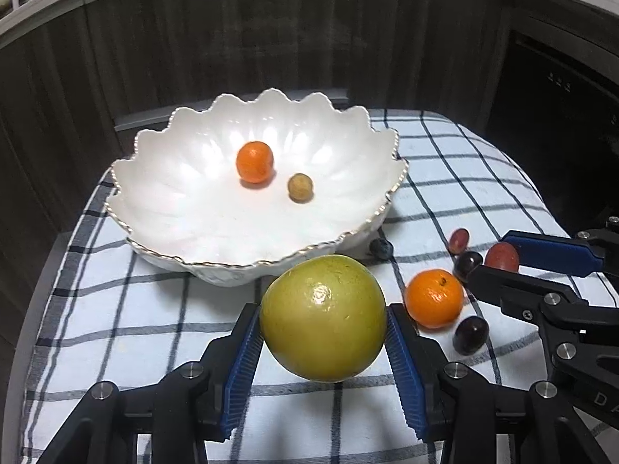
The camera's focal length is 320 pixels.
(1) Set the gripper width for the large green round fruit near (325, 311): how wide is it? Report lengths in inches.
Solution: 1.7
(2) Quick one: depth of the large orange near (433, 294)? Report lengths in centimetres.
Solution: 21.0
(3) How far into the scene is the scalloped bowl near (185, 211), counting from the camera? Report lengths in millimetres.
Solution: 302
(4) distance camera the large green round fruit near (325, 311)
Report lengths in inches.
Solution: 3.8
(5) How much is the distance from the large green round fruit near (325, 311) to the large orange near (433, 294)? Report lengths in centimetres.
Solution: 13.8
